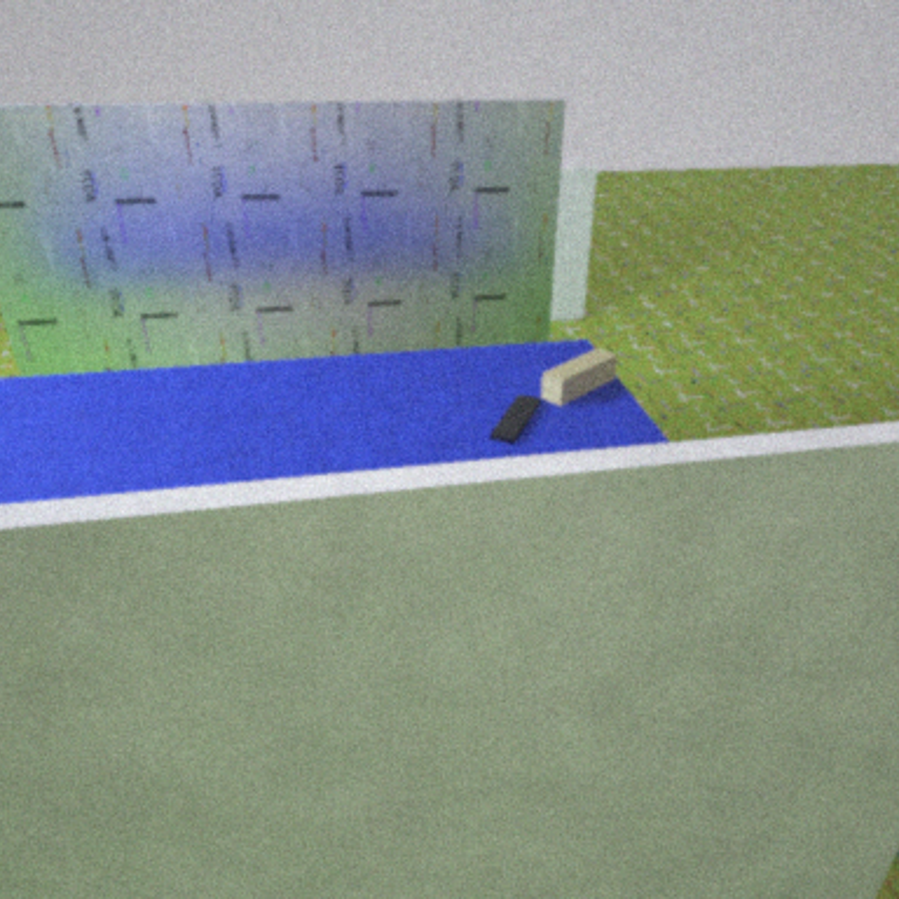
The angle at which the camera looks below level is 31°.
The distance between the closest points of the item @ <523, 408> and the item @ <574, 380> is 0.014m.
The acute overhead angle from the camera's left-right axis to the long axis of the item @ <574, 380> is 43°.
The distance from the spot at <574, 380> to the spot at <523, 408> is 0.090m.
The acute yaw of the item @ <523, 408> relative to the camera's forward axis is 22°.
